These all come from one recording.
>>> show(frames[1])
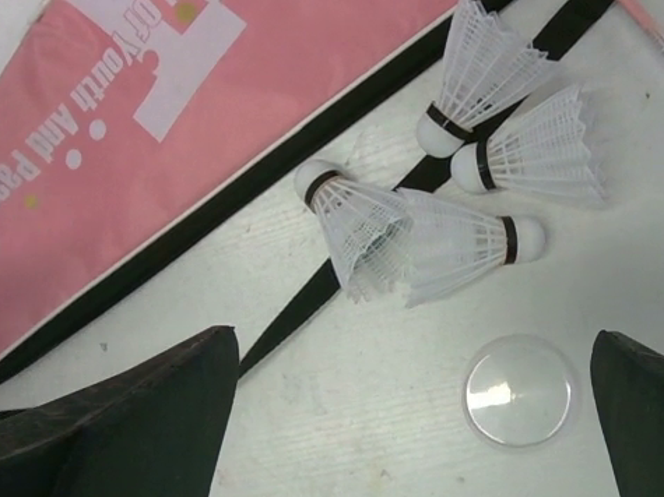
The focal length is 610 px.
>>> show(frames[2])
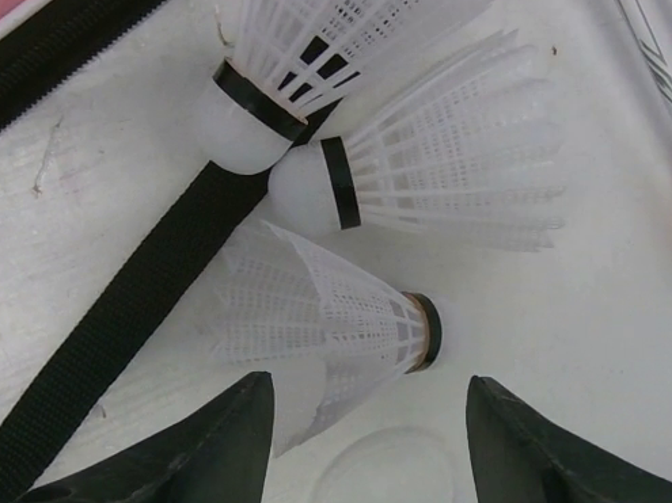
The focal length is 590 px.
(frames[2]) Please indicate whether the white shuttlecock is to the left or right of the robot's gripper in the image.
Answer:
Right.
